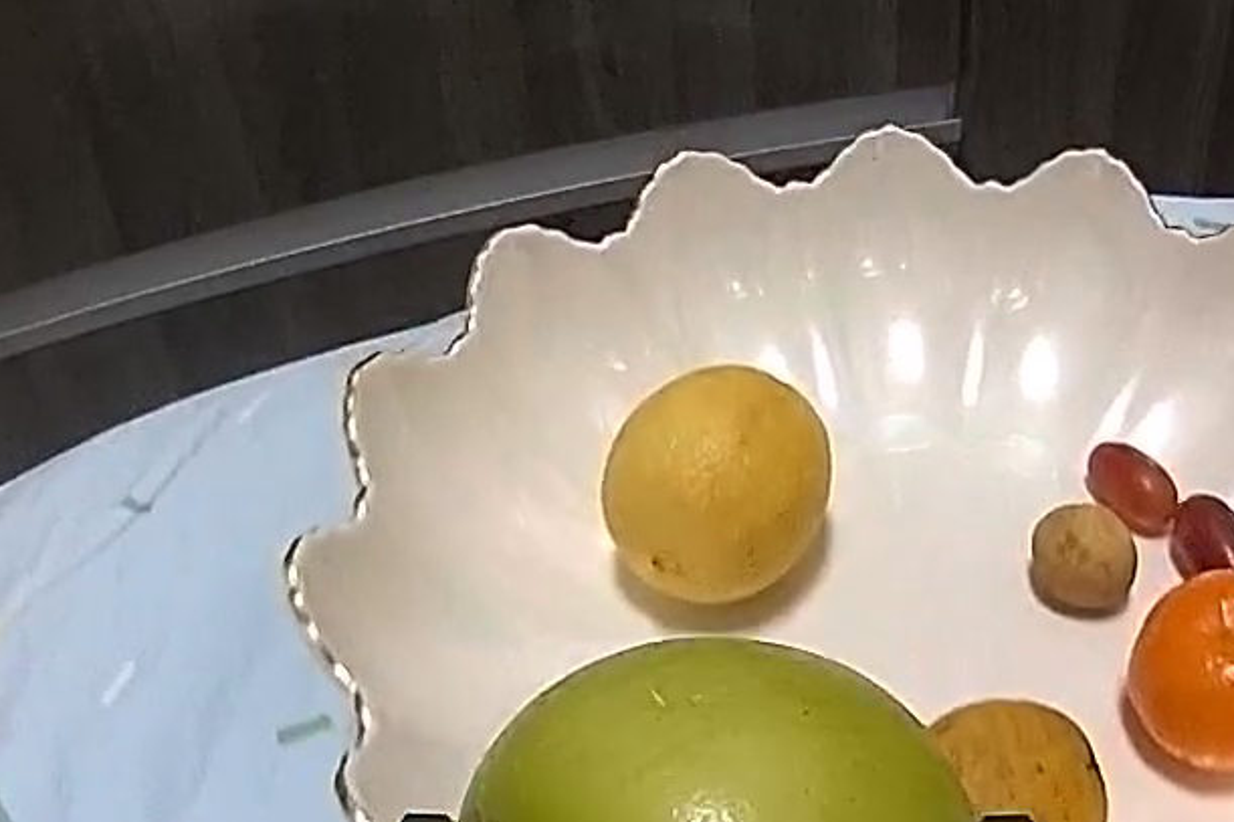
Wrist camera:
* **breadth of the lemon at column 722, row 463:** 5.8 cm
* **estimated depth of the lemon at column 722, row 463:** 28.5 cm
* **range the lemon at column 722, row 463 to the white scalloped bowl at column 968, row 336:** 11.4 cm
